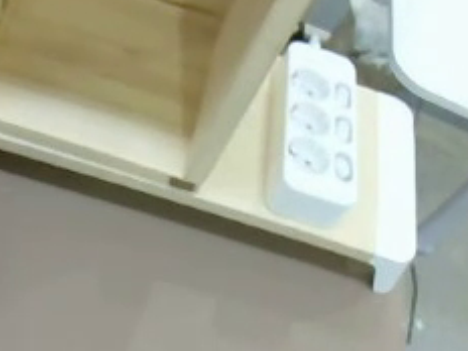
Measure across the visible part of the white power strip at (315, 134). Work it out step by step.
Real span ~ 7.6 cm
Edges: (271, 131), (356, 137)
Span in pixels = sqrt((356 - 271)**2 + (137 - 131)**2) = 85 px
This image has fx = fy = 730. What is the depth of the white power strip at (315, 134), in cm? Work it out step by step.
Depth = focal length * real span / span in pixels = 730 * 7.6 / 85 = 65.3 cm
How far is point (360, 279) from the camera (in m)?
0.67
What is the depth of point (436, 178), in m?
2.06
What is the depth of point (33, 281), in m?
0.58
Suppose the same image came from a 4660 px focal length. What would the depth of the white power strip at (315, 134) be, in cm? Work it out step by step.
Depth = focal length * real span / span in pixels = 4660 * 7.6 / 85 = 416.7 cm
